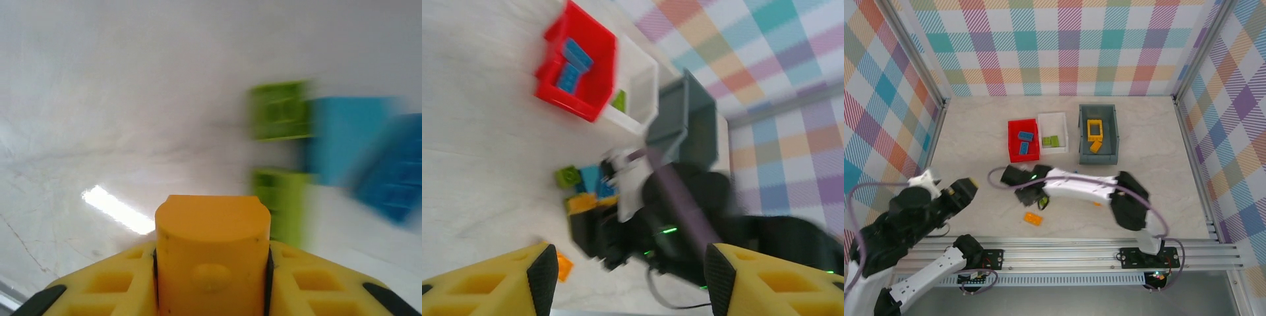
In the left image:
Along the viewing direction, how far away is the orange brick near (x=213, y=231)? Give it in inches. 2.7 inches
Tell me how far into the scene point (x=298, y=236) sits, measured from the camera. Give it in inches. 5.7 inches
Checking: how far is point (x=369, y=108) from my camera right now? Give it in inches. 5.4 inches
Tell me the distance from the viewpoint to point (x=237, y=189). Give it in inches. 6.8 inches
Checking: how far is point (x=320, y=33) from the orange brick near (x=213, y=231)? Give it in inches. 6.0 inches
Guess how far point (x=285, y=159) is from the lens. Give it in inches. 6.7 inches
